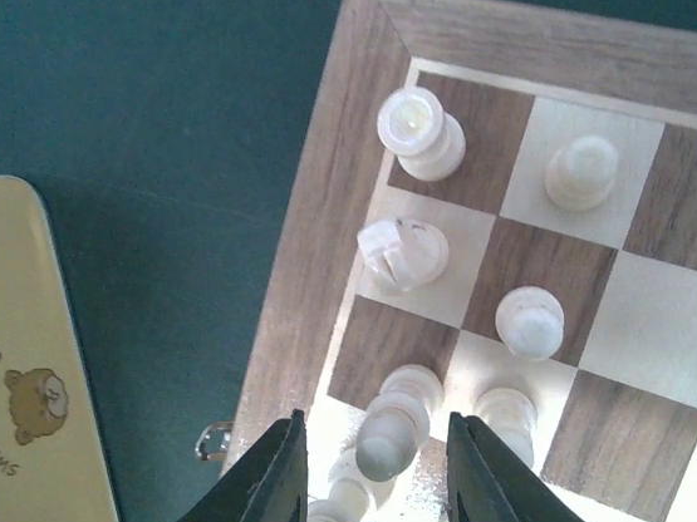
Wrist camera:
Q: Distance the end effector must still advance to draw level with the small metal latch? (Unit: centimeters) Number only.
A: 4.9
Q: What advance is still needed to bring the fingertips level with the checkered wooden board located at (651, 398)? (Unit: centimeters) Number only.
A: 2.1
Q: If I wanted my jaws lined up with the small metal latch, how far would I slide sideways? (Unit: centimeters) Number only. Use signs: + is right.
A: -5.0
